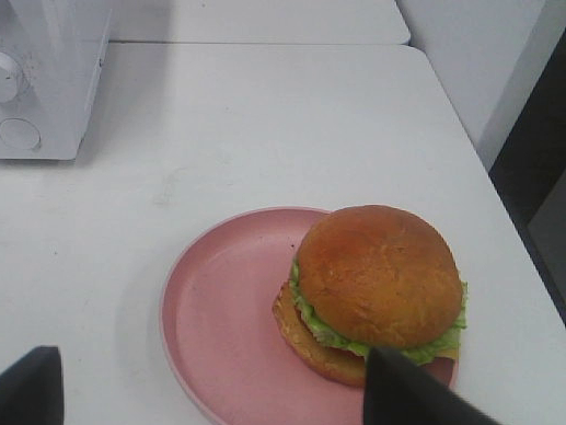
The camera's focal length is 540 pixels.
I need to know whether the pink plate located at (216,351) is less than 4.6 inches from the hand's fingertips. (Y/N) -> N
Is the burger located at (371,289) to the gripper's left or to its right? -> right
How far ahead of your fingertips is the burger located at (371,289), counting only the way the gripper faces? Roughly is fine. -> ~18 centimetres
